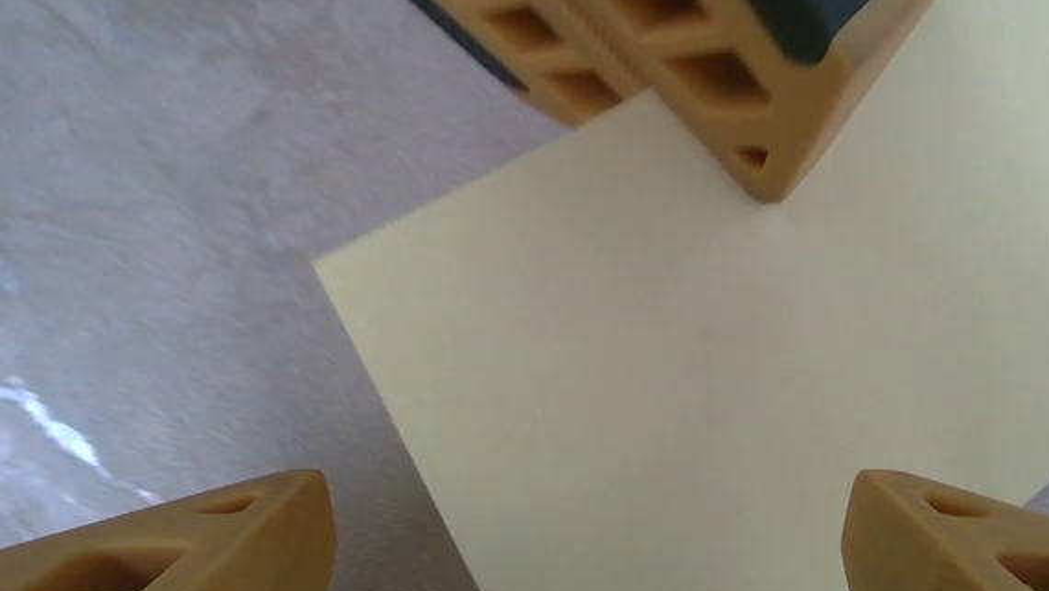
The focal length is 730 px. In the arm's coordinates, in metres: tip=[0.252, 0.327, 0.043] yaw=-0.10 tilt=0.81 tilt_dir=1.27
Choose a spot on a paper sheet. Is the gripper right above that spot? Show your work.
Paper sheet: at (639, 370)
Going straight down, the gripper lands at: (589, 503)
Error right in the picture ≈ 0.005 m
Error up in the picture ≈ 0.017 m
Picture right, in the arm's axes = (cos(yaw), sin(yaw)) = (cos(-0.10), sin(-0.10)) = (0.995, -0.100)
Picture up, in the arm's axes = (-sin(yaw), cos(yaw)) = (0.100, 0.995)
Move = error right * picture right + error up * picture up = 0.005 * (0.995, -0.100) + 0.017 * (0.100, 0.995) = (0.007, 0.016) m
New position = tip + move = (0.252, 0.327) + (0.007, 0.016) = (0.259, 0.343) m
Length of the move = sqrt(0.007^2 + 0.016^2) = 0.017 m
Lined up (within 0.02 m)? 0.017 < 0.02, so yes
